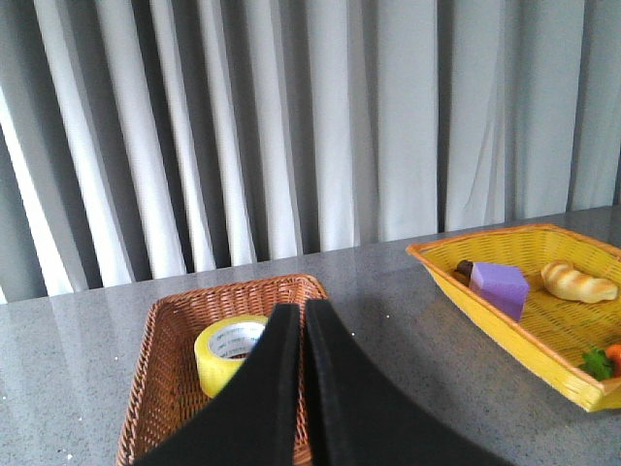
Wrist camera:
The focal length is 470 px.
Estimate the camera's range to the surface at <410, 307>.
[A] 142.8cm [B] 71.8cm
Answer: B
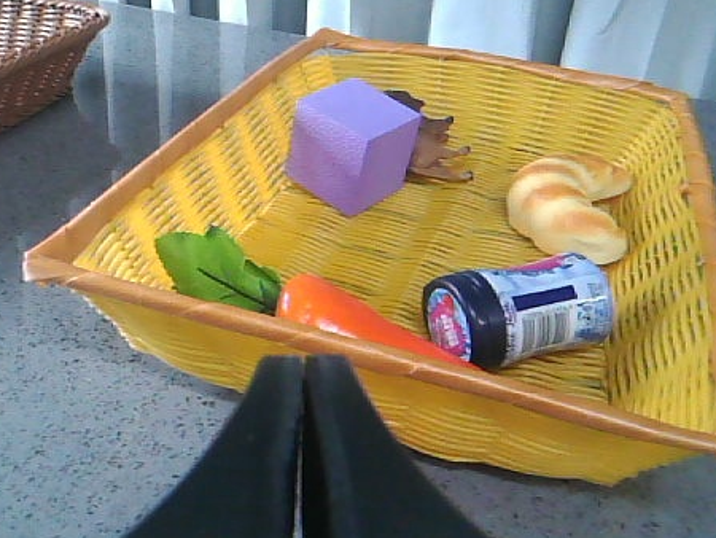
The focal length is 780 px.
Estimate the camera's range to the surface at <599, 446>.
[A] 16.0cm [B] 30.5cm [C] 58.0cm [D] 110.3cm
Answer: B
